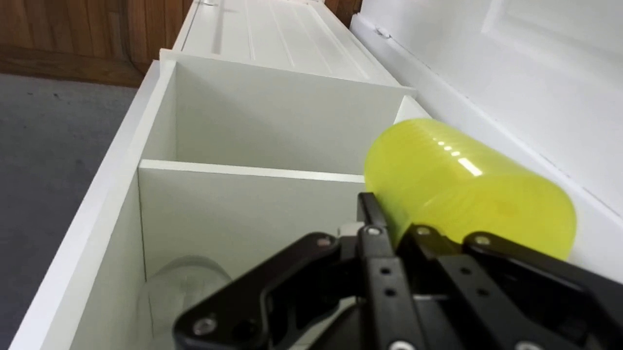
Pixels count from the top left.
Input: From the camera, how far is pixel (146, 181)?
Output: 30.0 centimeters
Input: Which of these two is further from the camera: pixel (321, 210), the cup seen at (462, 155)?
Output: Pixel (321, 210)
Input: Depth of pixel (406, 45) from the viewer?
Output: 91.3 centimeters
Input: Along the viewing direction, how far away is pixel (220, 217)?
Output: 33.6 centimeters
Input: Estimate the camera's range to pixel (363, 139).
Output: 61.7 centimeters
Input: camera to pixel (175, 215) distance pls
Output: 32.5 centimeters
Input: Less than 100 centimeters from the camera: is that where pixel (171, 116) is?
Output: Yes
